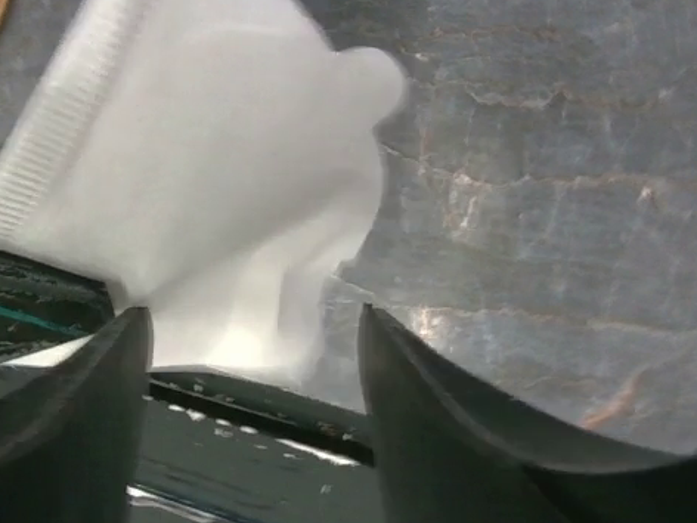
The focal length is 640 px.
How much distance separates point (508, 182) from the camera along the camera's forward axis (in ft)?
1.05

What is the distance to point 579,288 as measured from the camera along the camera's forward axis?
0.33m

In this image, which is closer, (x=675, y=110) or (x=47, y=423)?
(x=47, y=423)

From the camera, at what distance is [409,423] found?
0.350 ft

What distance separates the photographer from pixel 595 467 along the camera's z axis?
0.199 feet

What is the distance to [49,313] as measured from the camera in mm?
126

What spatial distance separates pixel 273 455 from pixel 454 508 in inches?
11.66

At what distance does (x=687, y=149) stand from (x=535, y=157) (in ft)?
0.22

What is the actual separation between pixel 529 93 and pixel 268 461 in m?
0.24

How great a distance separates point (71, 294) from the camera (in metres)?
0.12

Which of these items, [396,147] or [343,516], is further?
[343,516]

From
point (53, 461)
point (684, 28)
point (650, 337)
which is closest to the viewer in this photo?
point (53, 461)

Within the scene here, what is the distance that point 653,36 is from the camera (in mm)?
303

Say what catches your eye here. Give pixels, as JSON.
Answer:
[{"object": "coffee filter", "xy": [186, 144]}]

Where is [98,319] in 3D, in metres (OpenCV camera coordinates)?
(-0.055, 0.013, 0.134)

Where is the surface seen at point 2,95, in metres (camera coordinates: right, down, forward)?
(-0.191, -0.092, 0.327)

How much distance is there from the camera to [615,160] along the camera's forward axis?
316 mm

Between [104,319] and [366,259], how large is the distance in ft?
0.69
